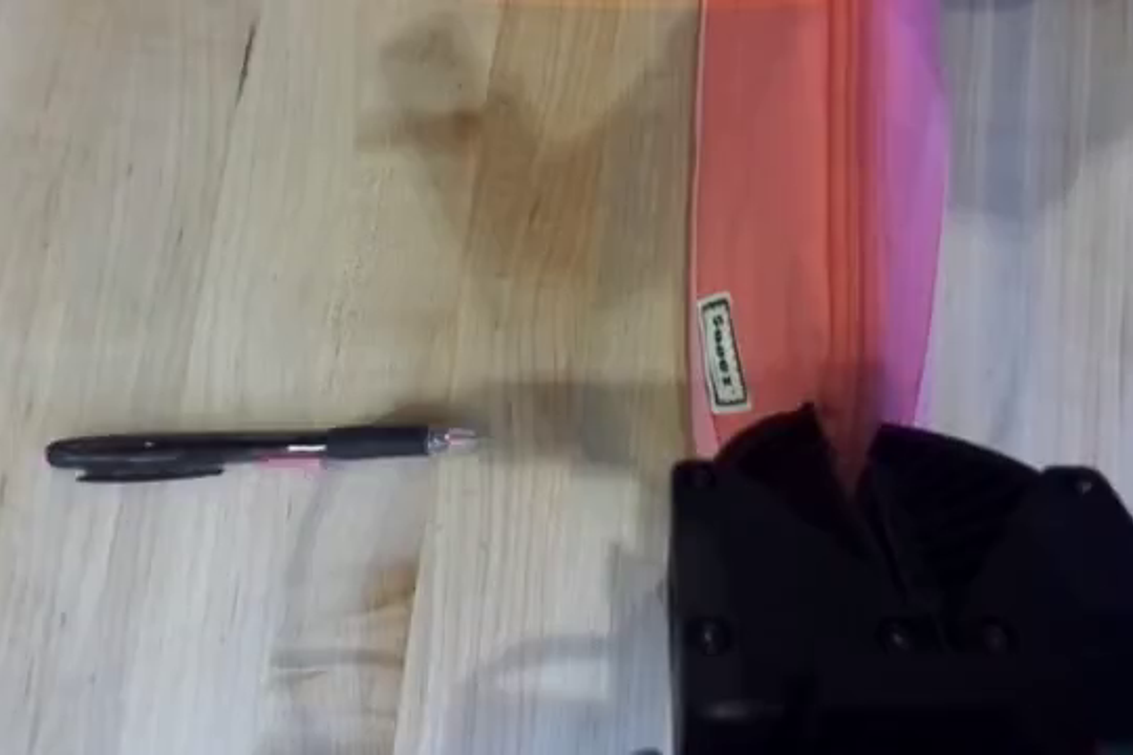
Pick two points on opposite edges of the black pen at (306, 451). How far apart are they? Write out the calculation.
True size ≈ 14.2 cm
Edge pixels: (47, 461), (472, 446)
Size in pixels = √((472 - 47)² + (461 - 446)²) = 425 px
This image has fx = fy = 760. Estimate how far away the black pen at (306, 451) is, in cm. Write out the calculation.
Depth = focal length × true size / size in pixels = 760 × 14.2 / 425 = 25.4 cm
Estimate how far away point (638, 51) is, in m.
0.295
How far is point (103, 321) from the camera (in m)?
0.274
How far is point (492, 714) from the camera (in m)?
0.262
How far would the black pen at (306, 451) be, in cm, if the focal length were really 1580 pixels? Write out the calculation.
Depth = focal length × true size / size in pixels = 1580 × 14.2 / 425 = 52.8 cm
